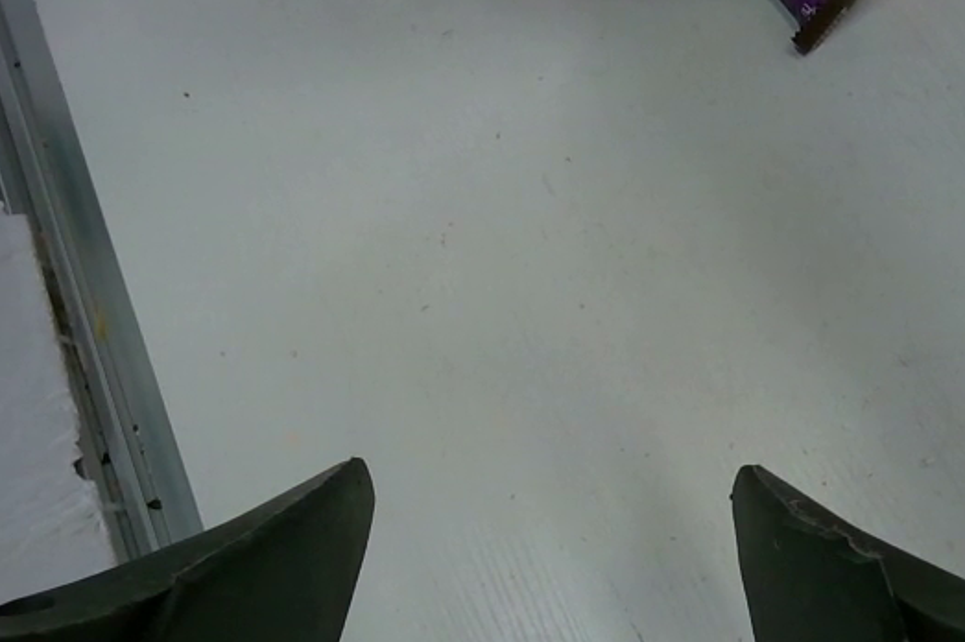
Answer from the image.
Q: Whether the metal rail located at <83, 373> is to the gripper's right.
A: nope
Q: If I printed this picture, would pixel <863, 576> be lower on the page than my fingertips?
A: yep
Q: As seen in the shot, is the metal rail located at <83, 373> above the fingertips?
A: yep
